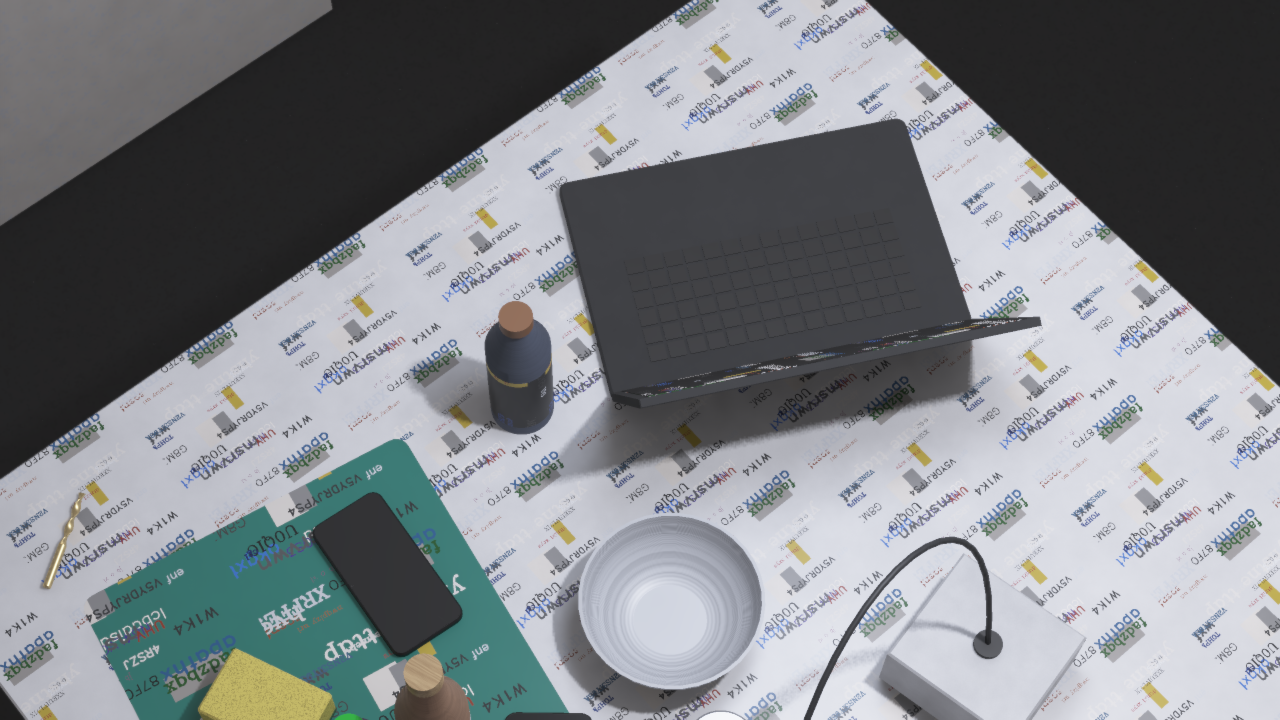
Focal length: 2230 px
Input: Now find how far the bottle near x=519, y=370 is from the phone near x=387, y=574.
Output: approximately 0.7 feet
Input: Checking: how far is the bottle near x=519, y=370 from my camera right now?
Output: approximately 6.4 feet
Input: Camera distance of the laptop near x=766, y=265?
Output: approximately 7.0 feet
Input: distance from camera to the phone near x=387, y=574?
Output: approximately 6.5 feet
